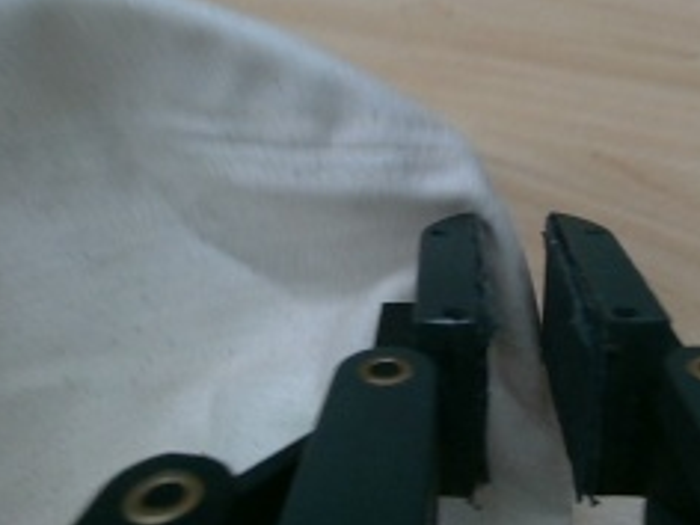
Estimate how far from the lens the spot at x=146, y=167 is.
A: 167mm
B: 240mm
A
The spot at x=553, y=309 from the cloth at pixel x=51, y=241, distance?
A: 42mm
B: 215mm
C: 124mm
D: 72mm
C
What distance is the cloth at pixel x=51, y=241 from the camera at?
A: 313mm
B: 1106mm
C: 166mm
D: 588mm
C
